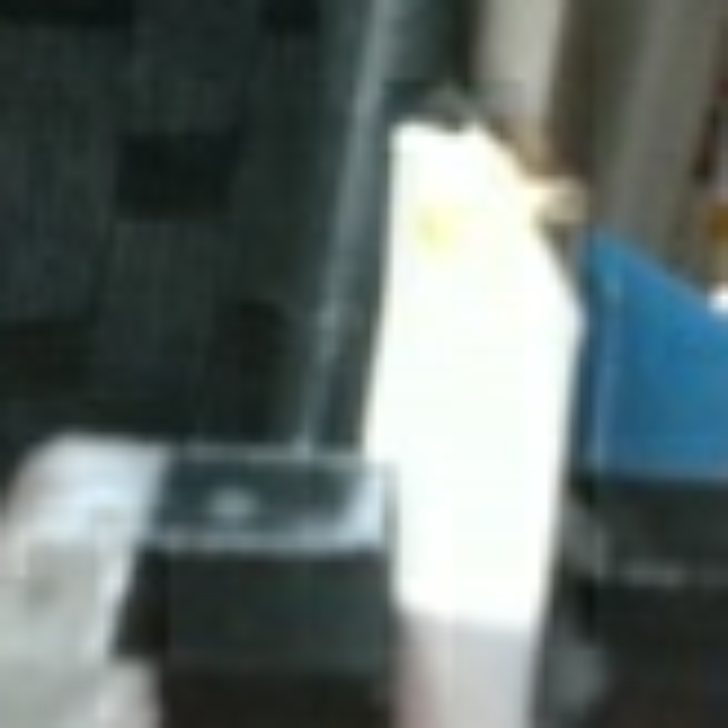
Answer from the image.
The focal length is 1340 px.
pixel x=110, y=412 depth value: 16.7 in
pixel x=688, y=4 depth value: 6.9 in
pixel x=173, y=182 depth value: 15.2 in
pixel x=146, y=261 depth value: 15.7 in
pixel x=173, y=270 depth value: 15.9 in
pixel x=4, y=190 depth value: 14.6 in
